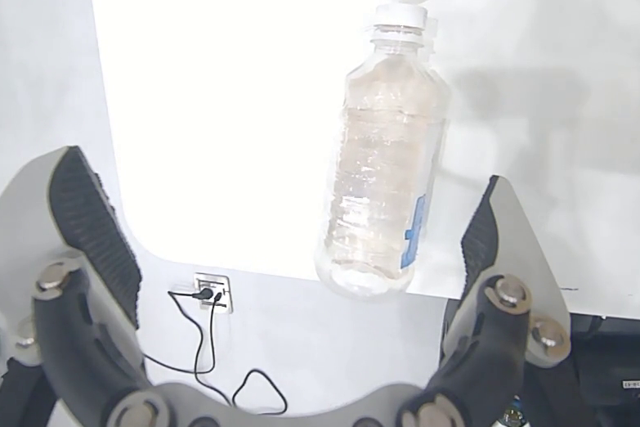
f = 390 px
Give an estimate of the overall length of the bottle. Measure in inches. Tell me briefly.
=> Roughly 7.3 inches at its longest.
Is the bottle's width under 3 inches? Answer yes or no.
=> Yes
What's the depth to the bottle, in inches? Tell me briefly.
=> Maybe 9.5 inches.
